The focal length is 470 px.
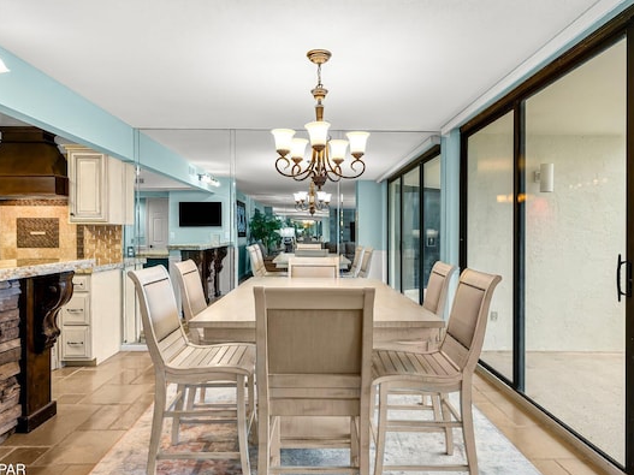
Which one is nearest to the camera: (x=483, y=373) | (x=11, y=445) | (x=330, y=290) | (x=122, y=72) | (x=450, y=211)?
(x=330, y=290)

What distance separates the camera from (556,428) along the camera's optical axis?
2.74 metres

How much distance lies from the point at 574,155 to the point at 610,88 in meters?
0.81

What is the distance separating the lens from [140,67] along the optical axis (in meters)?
3.11

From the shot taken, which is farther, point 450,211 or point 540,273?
point 450,211

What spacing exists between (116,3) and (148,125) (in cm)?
257

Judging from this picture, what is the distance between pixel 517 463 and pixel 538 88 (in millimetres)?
2287

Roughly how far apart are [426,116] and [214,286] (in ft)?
9.16

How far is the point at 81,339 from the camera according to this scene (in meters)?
4.14

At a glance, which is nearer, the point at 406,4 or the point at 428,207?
the point at 406,4

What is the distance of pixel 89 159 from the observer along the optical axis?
14.4ft

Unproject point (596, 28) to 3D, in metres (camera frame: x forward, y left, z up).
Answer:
(2.41, -1.43, 1.07)

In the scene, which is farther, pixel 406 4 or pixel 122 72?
pixel 122 72

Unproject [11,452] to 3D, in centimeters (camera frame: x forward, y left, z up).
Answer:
(250, 159, -112)

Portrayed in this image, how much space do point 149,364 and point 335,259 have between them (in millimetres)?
1899

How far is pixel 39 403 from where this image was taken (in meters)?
2.86

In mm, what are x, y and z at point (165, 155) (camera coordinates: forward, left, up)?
(5473, 1740, 939)

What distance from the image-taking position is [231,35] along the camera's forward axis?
2.60 m

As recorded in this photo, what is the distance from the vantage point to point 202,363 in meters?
2.19

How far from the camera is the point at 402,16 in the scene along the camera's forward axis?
236 cm

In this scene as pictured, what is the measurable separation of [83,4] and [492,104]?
9.54 ft

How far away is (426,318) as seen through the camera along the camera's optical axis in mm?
2204

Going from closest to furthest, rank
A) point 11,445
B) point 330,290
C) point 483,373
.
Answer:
point 330,290 < point 11,445 < point 483,373
